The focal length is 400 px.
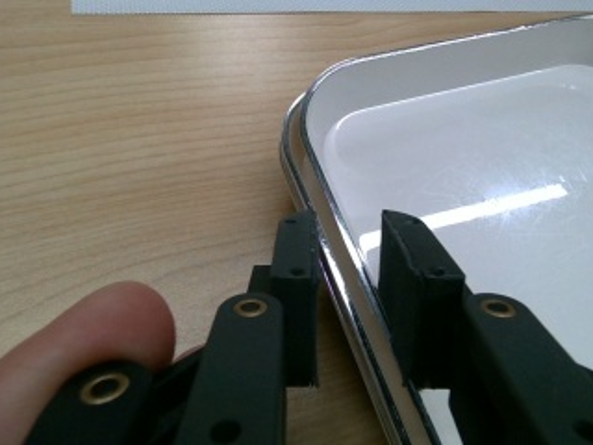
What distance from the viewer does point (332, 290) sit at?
94 mm

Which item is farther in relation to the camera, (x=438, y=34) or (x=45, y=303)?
(x=438, y=34)

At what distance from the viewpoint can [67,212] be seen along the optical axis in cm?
12.6

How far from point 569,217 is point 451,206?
0.04m

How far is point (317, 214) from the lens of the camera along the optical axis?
100 millimetres

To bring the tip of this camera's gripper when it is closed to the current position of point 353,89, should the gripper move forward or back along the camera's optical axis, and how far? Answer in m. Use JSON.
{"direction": "forward", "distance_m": 0.030}

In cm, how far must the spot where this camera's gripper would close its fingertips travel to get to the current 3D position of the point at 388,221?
2.4

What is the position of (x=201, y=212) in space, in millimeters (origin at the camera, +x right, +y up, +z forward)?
(-31, 3, 133)

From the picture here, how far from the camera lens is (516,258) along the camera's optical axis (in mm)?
123

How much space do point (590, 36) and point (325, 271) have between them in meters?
0.17

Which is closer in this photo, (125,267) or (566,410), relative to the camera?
(566,410)

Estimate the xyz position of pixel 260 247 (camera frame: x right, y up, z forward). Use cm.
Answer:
(-1.1, -0.8, 13.0)

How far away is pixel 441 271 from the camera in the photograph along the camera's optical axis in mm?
72

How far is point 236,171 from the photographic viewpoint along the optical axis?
0.14 metres

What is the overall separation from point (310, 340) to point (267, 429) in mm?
29

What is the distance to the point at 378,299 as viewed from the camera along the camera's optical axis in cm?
8.8

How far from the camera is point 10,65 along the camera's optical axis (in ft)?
0.50

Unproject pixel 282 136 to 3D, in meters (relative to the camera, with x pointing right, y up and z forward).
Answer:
(-0.004, 0.025, 0.117)

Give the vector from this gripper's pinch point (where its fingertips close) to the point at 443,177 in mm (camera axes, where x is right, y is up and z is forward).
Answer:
(38, 24, 28)

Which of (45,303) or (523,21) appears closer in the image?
(45,303)

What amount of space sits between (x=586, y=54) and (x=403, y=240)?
0.516ft

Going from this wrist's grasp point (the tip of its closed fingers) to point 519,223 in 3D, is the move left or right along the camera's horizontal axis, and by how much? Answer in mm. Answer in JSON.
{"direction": "right", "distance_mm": 60}

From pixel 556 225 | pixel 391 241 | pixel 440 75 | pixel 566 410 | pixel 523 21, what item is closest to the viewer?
pixel 566 410

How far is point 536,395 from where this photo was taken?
0.05 m

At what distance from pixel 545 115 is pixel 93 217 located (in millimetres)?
175

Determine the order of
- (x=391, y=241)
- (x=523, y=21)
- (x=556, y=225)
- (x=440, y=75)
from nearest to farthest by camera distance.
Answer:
(x=391, y=241) < (x=556, y=225) < (x=440, y=75) < (x=523, y=21)

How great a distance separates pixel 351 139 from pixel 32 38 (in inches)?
5.23
